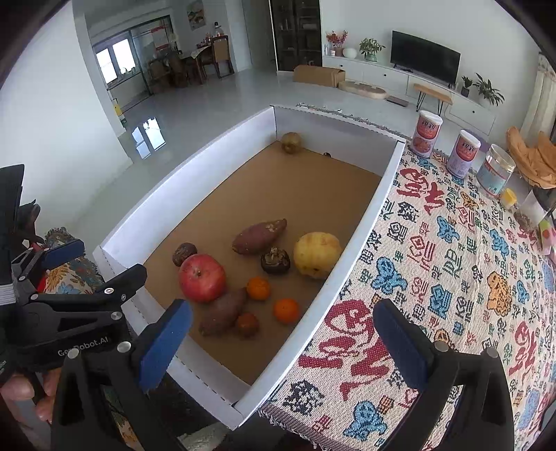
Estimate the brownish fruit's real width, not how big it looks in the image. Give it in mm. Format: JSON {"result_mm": 46}
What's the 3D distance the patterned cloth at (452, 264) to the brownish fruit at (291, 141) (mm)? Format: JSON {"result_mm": 401}
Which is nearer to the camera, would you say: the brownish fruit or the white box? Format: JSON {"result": "white box"}
